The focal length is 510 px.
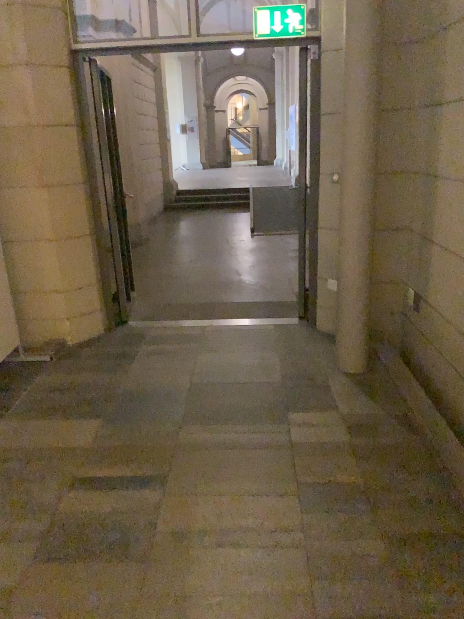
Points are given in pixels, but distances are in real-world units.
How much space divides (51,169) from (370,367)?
2650 mm

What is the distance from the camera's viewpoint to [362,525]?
81.7 inches

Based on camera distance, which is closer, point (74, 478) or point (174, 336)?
point (74, 478)

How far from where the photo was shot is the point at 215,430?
2.80 m

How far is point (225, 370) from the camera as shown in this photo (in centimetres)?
352

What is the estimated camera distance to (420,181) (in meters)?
3.30

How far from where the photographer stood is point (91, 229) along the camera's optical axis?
4055 mm

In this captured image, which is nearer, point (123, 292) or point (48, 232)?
point (48, 232)

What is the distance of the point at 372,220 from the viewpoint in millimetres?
3721

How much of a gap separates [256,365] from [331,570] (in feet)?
5.94

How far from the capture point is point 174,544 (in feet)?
6.59

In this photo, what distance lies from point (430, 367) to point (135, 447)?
191cm

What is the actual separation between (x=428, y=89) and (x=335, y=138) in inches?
26.4

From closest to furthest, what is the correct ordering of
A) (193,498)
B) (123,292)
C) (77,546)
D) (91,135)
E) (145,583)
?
1. (145,583)
2. (77,546)
3. (193,498)
4. (91,135)
5. (123,292)

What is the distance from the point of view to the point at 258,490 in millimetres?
2301

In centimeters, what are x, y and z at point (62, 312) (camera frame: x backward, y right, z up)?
(-400, -131, -7)

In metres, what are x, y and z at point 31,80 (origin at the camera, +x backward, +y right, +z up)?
(-3.55, -1.38, 1.54)

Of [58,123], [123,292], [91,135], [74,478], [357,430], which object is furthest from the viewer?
[123,292]

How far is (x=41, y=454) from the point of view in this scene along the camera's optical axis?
8.60ft

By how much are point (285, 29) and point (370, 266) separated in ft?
5.88

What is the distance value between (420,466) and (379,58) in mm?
2588

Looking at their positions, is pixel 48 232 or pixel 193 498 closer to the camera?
pixel 193 498

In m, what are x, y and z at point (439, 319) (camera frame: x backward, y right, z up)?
(-3.14, 1.28, -0.10)
